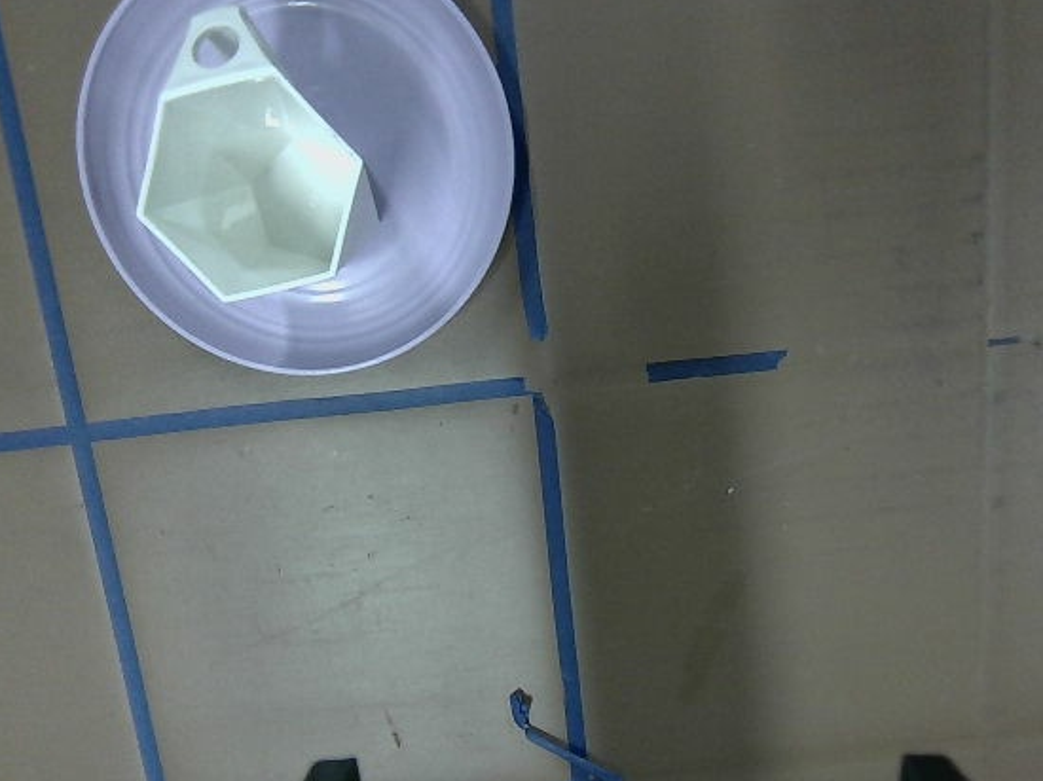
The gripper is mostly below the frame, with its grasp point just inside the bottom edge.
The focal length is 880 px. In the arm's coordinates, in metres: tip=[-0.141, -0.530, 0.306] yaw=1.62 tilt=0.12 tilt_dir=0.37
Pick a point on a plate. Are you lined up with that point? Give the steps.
Plate: pixel (395, 69)
Spot straight below the gripper: (567, 431)
Gap right in the image ≈ -0.079 m
Gap up in the image ≈ 0.179 m
Image right, in the arm's axes = (cos(yaw), sin(yaw)) = (cos(1.62), sin(1.62)) = (-0.049, 0.999)
Image up, in the arm's axes = (-sin(yaw), cos(yaw)) = (-0.999, -0.049)
Move = gap right × image right + gap up × image up = -0.079 × (-0.049, 0.999) + 0.179 × (-0.999, -0.049) = (-0.175, -0.088) m
New position = tip + move = (-0.141, -0.530) + (-0.175, -0.088) = (-0.316, -0.618) m
Distance to move = √((-0.175)² + (-0.088)²) = 0.196 m
Lined up (within 0.02 m)? 0.196 ≥ 0.02, so no
